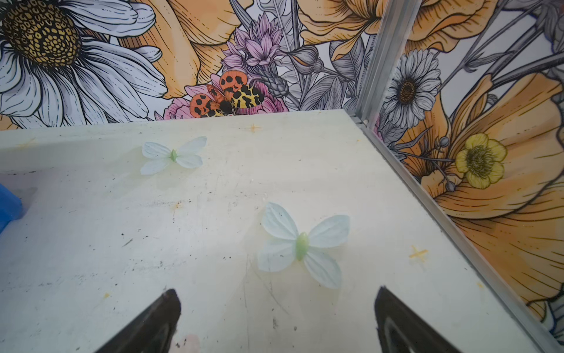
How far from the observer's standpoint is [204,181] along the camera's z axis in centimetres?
27.1

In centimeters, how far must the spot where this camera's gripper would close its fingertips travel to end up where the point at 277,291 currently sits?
9.5

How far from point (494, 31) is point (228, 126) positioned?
37.1 cm

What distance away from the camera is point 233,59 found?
35.6cm

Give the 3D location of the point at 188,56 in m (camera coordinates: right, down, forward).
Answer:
(-0.154, -0.208, 0.343)

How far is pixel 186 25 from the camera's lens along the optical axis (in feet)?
1.04

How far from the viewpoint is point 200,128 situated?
35.9cm

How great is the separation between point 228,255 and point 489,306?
242 millimetres

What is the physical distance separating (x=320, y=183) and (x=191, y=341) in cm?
20.8

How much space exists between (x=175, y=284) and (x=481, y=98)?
395 mm

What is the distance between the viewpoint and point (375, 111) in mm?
426

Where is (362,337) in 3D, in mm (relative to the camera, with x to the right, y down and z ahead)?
(69, 115, 158)

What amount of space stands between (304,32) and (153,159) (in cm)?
32.2

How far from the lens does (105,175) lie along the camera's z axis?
0.28 metres

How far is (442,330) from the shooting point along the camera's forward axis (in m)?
0.16

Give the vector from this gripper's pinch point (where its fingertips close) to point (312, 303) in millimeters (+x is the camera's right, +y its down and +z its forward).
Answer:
(32, 48, 80)

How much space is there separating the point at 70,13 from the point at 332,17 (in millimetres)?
399

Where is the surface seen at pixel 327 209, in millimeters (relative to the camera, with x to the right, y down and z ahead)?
(62, 29, 243)

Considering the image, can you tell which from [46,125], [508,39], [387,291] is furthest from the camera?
[46,125]

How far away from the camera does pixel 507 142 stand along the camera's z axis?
22.2 centimetres

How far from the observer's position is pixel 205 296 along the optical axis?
0.18 metres

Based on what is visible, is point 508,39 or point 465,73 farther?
point 465,73

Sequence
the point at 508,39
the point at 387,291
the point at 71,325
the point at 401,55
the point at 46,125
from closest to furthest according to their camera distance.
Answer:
the point at 387,291 < the point at 71,325 < the point at 508,39 < the point at 401,55 < the point at 46,125

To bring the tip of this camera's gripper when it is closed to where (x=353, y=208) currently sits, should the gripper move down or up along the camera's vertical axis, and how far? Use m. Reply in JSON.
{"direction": "up", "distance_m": 0.022}

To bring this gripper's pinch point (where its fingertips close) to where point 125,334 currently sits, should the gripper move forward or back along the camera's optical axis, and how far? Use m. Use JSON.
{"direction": "back", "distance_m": 0.028}

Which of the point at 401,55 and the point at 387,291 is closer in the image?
the point at 387,291

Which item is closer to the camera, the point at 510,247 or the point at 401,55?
the point at 510,247
